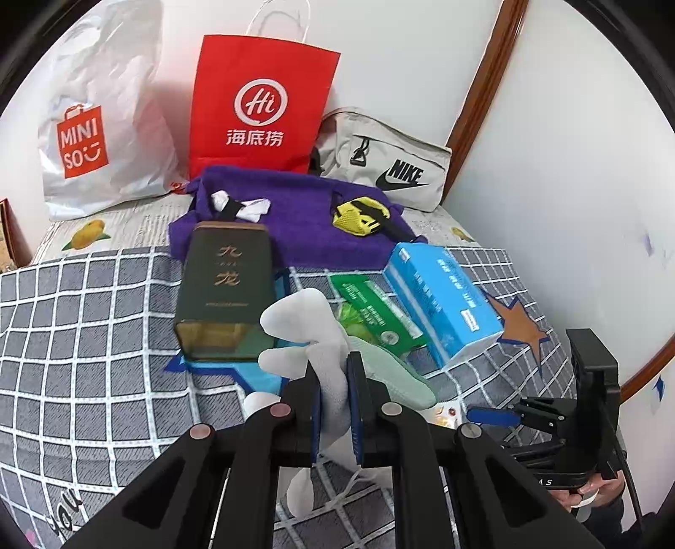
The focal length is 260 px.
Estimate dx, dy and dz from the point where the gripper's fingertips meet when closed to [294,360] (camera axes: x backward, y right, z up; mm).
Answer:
(6, -19, 2)

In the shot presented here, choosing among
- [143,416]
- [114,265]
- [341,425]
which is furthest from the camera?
[114,265]

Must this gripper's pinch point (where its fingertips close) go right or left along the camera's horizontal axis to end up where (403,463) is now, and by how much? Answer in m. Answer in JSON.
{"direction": "right", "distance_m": 0.017}

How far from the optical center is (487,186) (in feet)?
2.072

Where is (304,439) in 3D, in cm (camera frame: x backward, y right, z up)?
(-6.6, -0.8, -4.2)

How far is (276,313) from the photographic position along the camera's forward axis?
5.16 inches

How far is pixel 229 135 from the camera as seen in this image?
1.134ft

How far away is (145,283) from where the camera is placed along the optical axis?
0.214 meters

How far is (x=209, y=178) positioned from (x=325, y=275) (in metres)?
0.255

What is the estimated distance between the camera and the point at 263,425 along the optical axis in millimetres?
67

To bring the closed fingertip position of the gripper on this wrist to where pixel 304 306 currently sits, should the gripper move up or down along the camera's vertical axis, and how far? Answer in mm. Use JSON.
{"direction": "up", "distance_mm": 28}

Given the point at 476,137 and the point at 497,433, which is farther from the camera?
the point at 476,137

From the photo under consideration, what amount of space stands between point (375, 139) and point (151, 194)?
0.422 m

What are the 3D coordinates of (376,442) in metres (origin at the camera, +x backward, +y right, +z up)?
(-0.066, 0.012, -0.043)

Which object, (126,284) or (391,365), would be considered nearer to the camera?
(391,365)

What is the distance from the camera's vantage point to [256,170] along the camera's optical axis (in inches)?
15.68

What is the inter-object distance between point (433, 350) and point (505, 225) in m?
0.571

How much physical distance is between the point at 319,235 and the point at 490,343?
273mm

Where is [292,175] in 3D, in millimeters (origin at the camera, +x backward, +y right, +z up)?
(-422, -72, 210)

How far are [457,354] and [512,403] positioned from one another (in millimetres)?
113

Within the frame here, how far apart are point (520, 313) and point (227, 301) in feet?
1.601

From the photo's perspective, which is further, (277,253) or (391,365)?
(277,253)

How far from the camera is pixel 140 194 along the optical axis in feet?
0.965

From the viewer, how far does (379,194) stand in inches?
18.65

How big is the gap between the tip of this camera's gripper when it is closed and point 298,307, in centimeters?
3.3

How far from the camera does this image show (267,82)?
0.296 meters

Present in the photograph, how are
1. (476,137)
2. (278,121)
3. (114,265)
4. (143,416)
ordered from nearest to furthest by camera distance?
(143,416) → (114,265) → (278,121) → (476,137)
